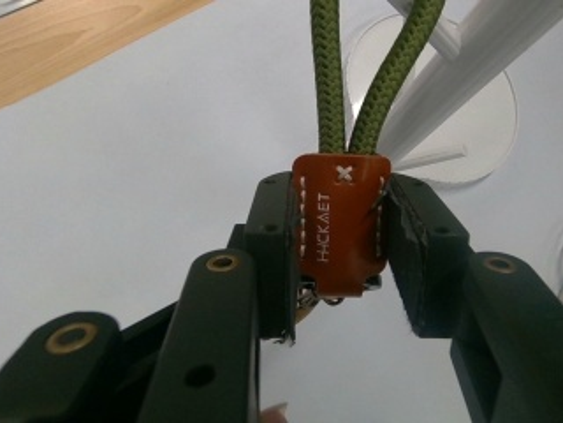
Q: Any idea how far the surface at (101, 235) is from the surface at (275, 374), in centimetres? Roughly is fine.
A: Roughly 15 centimetres in a straight line.
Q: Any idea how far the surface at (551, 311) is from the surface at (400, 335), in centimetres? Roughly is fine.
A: Roughly 24 centimetres in a straight line.
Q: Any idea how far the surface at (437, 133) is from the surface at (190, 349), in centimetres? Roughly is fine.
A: Roughly 31 centimetres in a straight line.
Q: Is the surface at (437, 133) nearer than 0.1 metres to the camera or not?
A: No
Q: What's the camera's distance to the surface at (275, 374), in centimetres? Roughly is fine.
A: It's roughly 26 centimetres from the lens.
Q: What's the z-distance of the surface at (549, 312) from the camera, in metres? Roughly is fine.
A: That's 0.06 metres.
